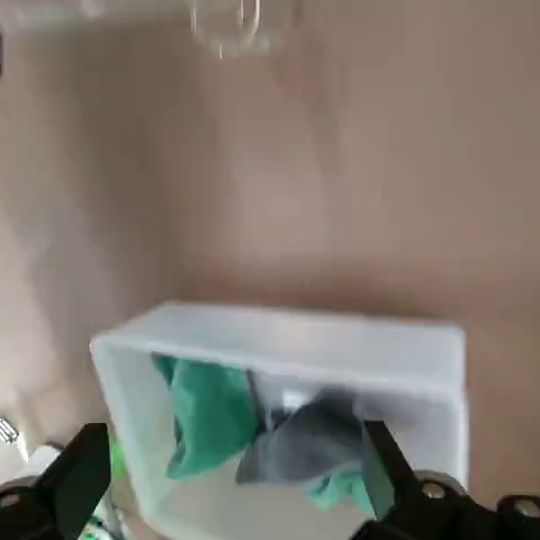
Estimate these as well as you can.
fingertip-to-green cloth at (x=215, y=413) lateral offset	left: 4.2 cm
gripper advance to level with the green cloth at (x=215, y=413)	27.8 cm
